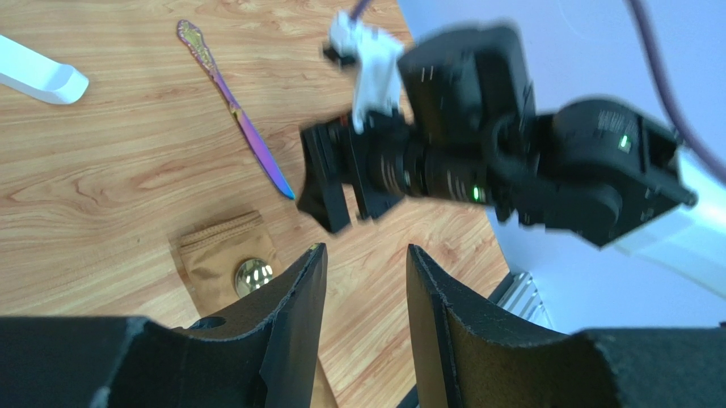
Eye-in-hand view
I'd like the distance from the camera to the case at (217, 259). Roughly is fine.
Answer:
0.35 meters
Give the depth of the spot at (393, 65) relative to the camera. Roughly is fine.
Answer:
0.29 meters
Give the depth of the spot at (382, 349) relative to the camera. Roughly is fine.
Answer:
0.48 meters
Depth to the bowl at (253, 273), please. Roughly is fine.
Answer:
0.36 meters
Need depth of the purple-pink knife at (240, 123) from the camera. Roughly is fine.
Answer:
0.42 meters
